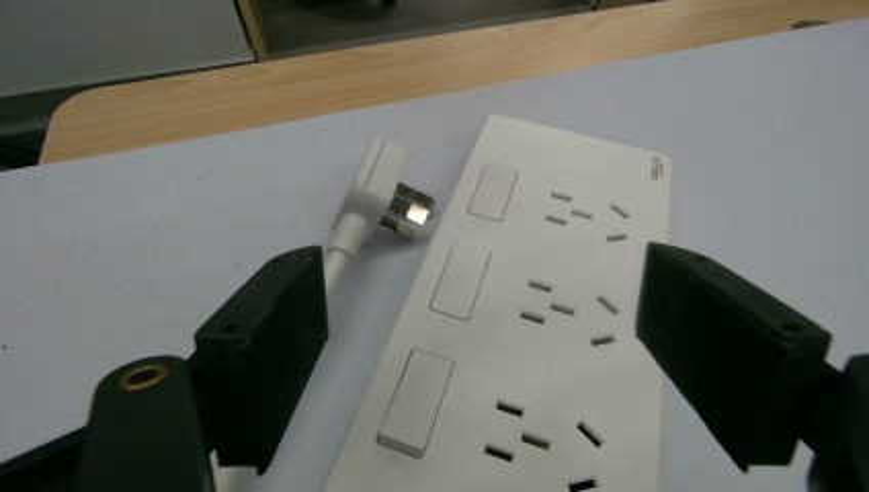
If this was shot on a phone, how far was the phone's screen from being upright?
around 55 deg
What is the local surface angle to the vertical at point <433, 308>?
around 89 deg
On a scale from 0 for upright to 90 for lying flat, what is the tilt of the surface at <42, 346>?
around 90 deg
